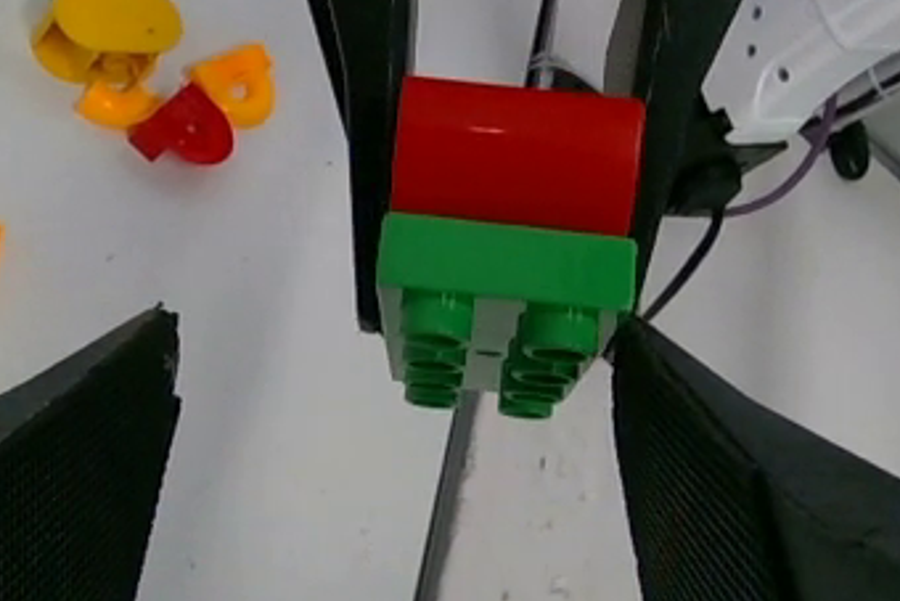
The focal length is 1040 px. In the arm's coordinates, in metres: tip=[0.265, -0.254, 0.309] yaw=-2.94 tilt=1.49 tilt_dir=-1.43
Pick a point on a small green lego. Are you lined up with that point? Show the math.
Small green lego: pixel (496, 308)
Spot straight below the gripper: (389, 333)
Gap right in the picture ≈ 0.000 m
Gap up in the picture ≈ -0.006 m, after correcting for the viewing angle (in raw pixels, the point is above the landing spot)
Picture right, in the arm's axes = (cos(yaw), sin(yaw)) = (cos(-2.94), sin(-2.94)) = (-0.980, -0.200)
Picture up, in the arm's axes = (-sin(yaw), cos(yaw)) = (0.200, -0.980)
Move = gap right × picture right + gap up × picture up = 0.000 × (-0.980, -0.200) + (-0.006) × (0.200, -0.980) = (-0.001, 0.006) m
New position = tip + move = (0.265, -0.254) + (-0.001, 0.006) = (0.264, -0.248) m
Distance to move = √((-0.001)² + 0.006²) = 0.006 m
Lined up (within 0.02 m)? 0.006 < 0.02, so yes
